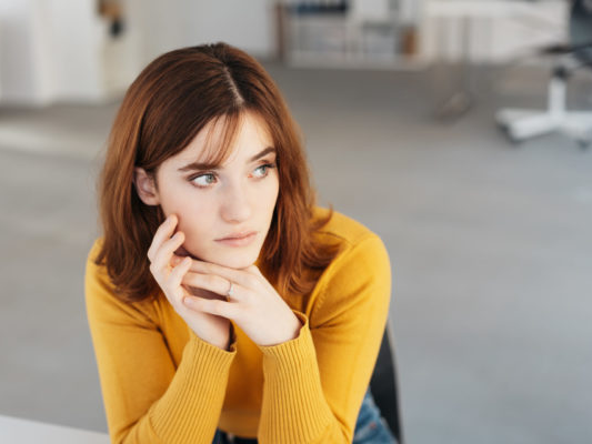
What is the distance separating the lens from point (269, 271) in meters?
1.25

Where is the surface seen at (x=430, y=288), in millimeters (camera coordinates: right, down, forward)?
(508, 250, 3050)

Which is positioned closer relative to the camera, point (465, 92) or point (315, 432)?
point (315, 432)

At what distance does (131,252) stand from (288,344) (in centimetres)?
31

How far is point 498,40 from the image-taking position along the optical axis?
7.58 metres

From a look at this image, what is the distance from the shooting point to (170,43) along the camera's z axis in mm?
7891

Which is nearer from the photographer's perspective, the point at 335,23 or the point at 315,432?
the point at 315,432

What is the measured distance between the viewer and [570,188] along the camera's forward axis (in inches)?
162

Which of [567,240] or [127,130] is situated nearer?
[127,130]

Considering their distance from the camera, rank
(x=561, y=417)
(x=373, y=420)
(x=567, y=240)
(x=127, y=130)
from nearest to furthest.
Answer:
1. (x=127, y=130)
2. (x=373, y=420)
3. (x=561, y=417)
4. (x=567, y=240)

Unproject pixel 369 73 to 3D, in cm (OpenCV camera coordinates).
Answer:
(66, -134, 727)

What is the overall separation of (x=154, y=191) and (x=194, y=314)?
0.19 meters

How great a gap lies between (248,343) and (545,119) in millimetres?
4222

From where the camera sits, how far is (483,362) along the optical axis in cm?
254

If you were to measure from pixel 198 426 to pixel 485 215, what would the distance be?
114 inches

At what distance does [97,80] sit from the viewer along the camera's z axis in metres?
6.34

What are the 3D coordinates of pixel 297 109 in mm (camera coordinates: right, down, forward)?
(8, -832, 5957)

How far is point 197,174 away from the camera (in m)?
1.05

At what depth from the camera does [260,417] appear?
1.26 meters

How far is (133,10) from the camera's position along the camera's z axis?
23.1ft

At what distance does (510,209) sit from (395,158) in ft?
3.38

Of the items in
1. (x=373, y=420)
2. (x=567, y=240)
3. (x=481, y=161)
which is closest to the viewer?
(x=373, y=420)

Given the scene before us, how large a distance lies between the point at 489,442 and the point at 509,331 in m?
0.61
